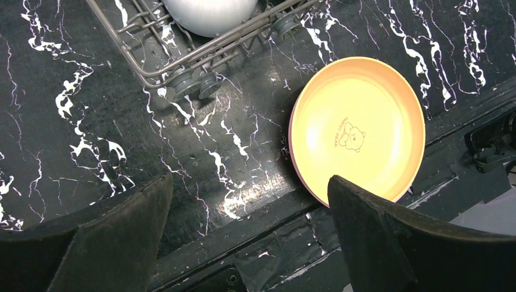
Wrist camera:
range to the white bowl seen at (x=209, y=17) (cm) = 28
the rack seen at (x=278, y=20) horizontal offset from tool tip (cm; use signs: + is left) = -3
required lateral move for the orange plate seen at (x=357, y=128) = right
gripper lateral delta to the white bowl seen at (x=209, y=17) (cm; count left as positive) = 5
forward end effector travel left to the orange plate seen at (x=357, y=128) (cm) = 17
